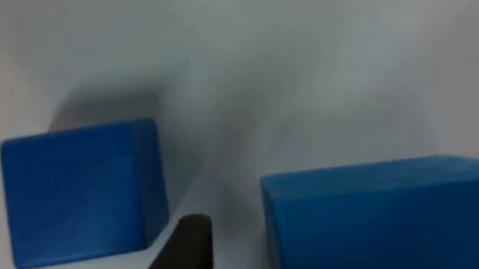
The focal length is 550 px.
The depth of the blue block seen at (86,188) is 11.8 centimeters.
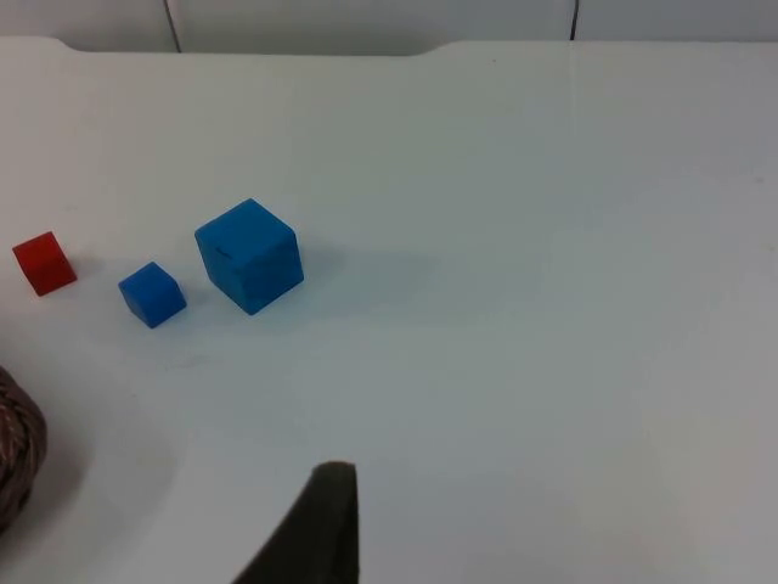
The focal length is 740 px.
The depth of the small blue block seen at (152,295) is 49.5 centimeters.
